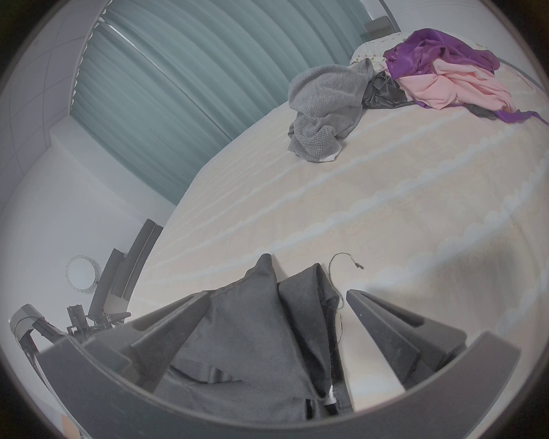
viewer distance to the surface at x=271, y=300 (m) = 0.129
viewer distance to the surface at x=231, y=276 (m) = 0.213
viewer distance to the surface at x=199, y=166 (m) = 1.757
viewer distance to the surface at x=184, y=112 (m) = 1.237
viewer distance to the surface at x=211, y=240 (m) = 0.323
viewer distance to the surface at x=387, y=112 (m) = 0.203
